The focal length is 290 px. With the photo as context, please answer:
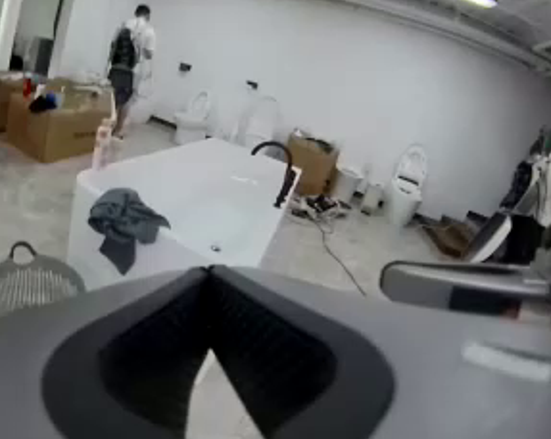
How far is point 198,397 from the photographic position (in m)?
1.082

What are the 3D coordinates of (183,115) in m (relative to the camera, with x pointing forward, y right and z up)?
(3.440, -1.171, 1.321)

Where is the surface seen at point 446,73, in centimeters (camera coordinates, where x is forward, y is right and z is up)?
(342.5, 237.5, 174.4)

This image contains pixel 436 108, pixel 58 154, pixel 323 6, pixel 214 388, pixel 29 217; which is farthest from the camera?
pixel 436 108

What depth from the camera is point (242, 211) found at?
7.054 ft

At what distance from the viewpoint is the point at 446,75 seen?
3.438 metres

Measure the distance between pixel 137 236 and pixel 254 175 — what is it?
137.5cm

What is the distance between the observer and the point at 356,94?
11.995 feet

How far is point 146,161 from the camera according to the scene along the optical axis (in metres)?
1.291

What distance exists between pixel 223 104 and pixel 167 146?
44.69 inches

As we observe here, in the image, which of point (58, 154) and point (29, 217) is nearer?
point (29, 217)

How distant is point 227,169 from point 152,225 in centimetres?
131.2

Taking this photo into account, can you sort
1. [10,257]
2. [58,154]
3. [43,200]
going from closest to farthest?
[10,257]
[43,200]
[58,154]

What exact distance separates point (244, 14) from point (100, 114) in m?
2.607

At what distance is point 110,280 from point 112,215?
0.371 m

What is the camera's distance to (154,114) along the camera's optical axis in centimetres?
406.4

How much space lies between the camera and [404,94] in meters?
3.594

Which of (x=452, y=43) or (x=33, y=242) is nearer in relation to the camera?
(x=33, y=242)

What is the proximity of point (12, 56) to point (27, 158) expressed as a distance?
1.569 m

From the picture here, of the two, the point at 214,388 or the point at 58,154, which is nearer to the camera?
the point at 214,388

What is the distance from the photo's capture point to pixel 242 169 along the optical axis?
2.078 m

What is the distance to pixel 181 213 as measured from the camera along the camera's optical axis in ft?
6.015

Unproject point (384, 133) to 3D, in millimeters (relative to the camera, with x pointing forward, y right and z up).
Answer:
(3806, 1502, 1082)
